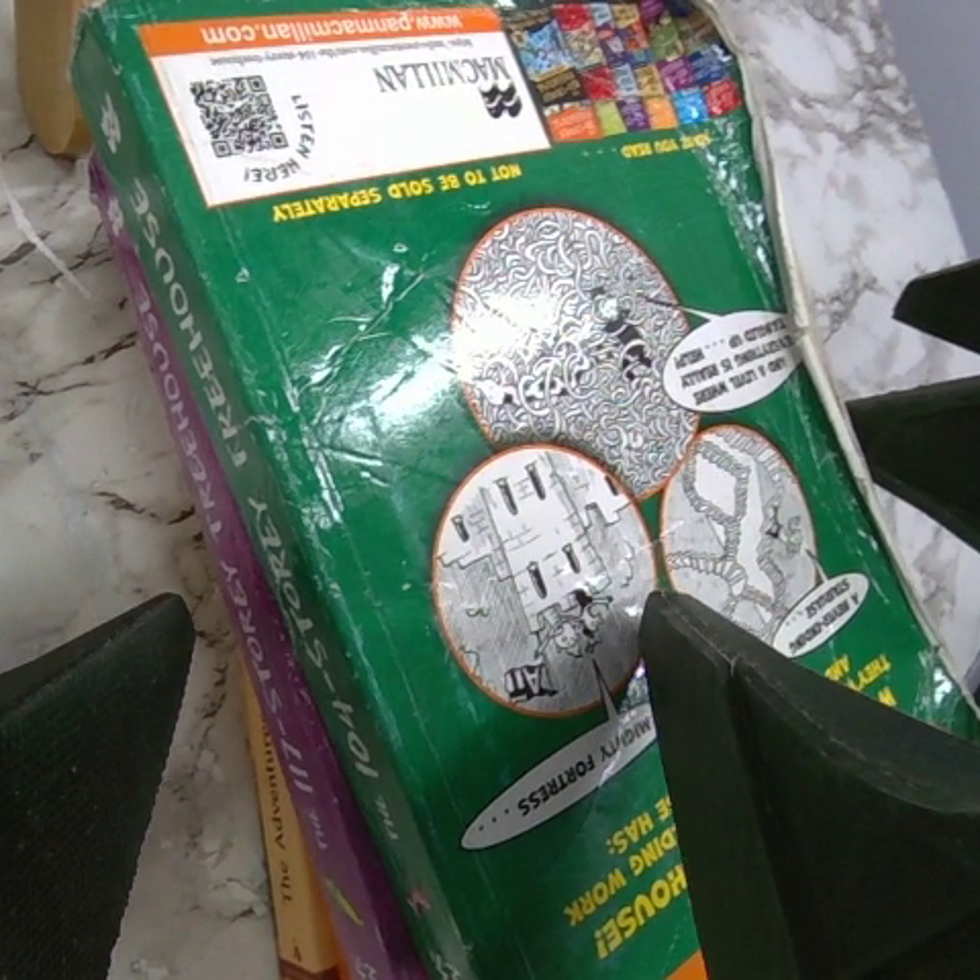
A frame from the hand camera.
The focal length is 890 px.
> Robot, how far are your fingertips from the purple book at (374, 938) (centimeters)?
5.7
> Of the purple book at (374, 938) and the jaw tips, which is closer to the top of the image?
the jaw tips
